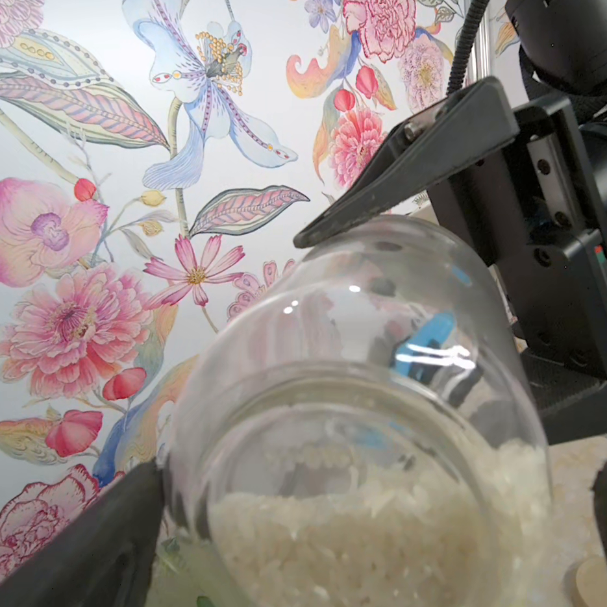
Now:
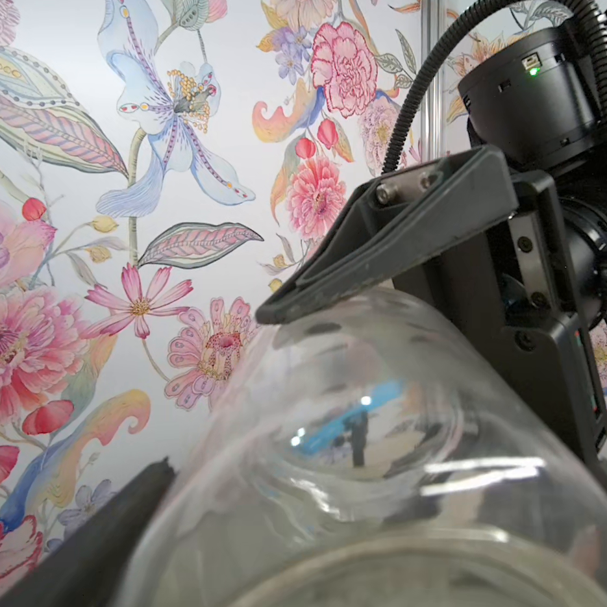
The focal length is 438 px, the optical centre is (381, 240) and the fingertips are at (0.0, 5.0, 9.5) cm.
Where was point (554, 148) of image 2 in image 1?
[606, 60]
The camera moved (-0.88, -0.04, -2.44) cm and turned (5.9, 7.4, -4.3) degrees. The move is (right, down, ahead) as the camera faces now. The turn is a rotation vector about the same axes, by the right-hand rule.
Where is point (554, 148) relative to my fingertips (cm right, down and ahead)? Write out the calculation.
Same point in image 1: (606, 60)
Lens distortion: small, but non-square pixels can throw off triangulation
Depth ≈ 19.3 cm
Right of the camera ≈ 7.7 cm
Down from the camera ≈ -3.8 cm
From the fingertips = (right, down, depth) - fingertips = (7.7, -3.8, 19.3) - (0.0, 5.0, 9.5) = (7.7, -8.8, 9.8) cm
Is that point where the fingertips would close? no
